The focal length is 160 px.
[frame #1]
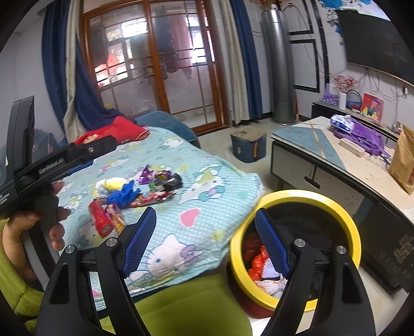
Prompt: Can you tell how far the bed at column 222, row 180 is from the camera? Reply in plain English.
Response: It's 31.3 cm away.

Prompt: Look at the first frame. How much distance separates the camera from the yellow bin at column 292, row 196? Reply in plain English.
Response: Approximately 32.4 cm.

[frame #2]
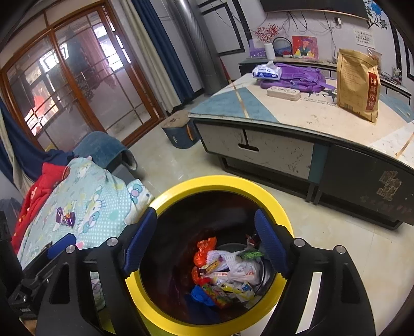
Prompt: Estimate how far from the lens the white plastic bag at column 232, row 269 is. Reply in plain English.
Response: 32.3 cm or so.

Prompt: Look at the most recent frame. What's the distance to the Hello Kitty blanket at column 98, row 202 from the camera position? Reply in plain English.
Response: I'd estimate 25.7 cm.

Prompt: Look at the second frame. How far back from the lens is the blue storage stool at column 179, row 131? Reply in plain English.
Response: It's roughly 124.4 cm from the lens.

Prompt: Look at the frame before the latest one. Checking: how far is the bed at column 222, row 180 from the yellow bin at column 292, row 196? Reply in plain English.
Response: It comes to 17.2 cm.

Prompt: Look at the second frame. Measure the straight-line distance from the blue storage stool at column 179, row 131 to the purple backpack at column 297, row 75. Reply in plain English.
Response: I get 94.9 cm.

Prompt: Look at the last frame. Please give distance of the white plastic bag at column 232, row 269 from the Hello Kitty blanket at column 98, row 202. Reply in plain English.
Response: approx 33.3 cm

